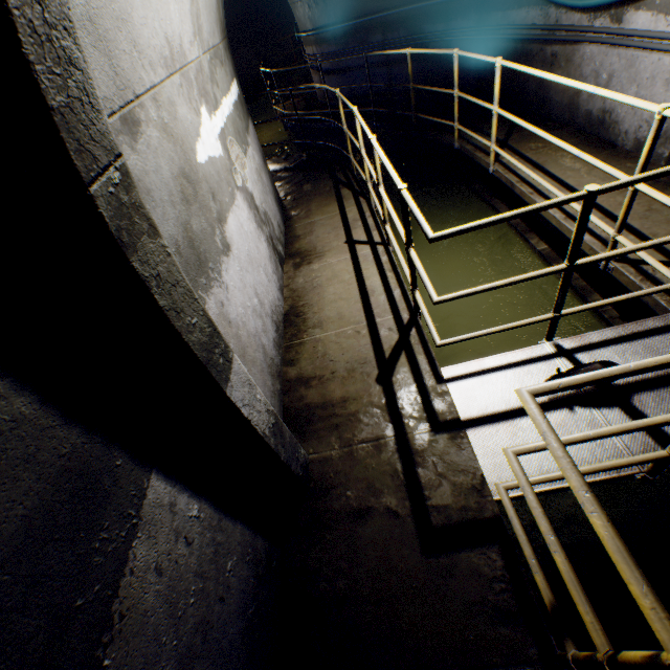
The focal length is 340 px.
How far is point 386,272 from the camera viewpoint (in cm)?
383

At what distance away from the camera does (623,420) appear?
2.18 metres

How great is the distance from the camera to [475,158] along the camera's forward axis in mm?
5281

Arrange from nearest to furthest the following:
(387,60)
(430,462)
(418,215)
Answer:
(418,215), (430,462), (387,60)

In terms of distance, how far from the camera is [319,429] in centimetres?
270

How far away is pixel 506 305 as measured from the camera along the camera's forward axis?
4.34 meters

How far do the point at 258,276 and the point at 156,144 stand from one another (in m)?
1.52

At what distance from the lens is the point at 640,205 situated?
3480 millimetres

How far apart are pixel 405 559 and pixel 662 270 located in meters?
2.81

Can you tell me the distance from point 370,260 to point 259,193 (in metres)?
1.59

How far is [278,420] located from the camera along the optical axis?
2.12 meters

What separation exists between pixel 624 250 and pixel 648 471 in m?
1.35

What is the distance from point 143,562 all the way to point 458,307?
14.0ft

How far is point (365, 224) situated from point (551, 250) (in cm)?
245

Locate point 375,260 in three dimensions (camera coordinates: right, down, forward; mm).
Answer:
(488, -906, 4055)

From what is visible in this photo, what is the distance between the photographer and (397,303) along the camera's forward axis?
345cm

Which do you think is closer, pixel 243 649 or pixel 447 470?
pixel 243 649

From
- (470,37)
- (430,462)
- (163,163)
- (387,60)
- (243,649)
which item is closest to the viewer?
(243,649)

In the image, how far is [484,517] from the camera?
2.01 metres

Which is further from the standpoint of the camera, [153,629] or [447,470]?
[447,470]

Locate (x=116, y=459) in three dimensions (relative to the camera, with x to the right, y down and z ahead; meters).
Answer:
(-0.71, 0.40, 1.09)

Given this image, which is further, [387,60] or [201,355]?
[387,60]

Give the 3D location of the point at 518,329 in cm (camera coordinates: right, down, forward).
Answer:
(222, -7, 404)
